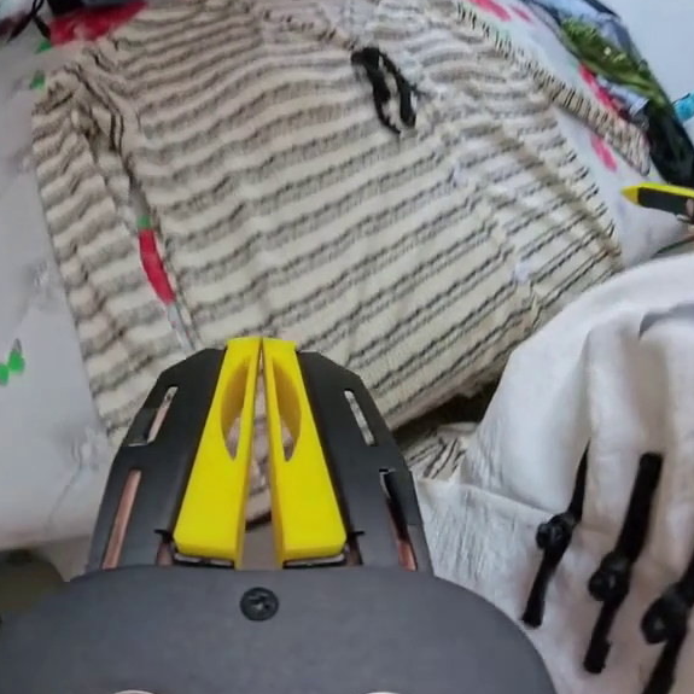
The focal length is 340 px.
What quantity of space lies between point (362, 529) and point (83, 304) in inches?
10.72

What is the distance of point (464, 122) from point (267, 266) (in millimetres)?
314

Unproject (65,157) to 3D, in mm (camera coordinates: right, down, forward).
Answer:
(-262, -189, 220)

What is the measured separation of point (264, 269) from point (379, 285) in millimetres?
99

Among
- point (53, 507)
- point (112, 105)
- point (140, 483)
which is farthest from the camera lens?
point (112, 105)

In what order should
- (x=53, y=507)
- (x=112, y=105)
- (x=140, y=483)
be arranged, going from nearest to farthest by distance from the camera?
1. (x=140, y=483)
2. (x=53, y=507)
3. (x=112, y=105)

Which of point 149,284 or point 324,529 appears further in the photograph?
point 149,284

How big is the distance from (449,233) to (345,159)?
0.404 ft

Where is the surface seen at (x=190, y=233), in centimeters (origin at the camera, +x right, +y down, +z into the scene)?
(-12.7, -9.6, 25.2)

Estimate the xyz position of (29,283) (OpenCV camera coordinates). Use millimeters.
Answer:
(-268, -56, 202)

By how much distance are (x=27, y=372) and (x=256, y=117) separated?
312 millimetres

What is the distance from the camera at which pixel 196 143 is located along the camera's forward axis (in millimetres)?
257

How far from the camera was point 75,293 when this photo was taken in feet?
0.708

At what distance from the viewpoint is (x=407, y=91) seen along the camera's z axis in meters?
0.323

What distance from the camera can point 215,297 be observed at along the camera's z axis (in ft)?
0.820

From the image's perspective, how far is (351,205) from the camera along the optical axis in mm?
296

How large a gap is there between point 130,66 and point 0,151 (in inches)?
7.00

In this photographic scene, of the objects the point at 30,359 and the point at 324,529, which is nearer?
the point at 324,529

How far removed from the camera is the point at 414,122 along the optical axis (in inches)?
12.92

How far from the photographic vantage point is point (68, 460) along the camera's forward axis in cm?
19.6

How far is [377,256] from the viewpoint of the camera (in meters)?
0.295

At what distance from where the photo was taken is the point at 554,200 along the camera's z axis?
1.299 feet

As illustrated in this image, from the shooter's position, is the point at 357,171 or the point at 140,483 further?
the point at 357,171
